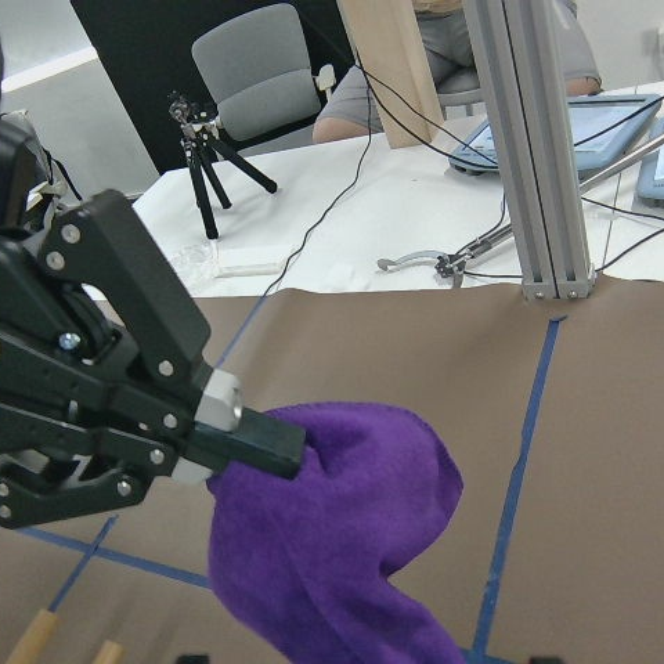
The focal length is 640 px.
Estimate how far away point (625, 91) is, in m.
1.130
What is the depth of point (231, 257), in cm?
124.7
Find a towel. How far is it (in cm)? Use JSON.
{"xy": [306, 549], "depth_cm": 21.4}
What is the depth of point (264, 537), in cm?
21.8
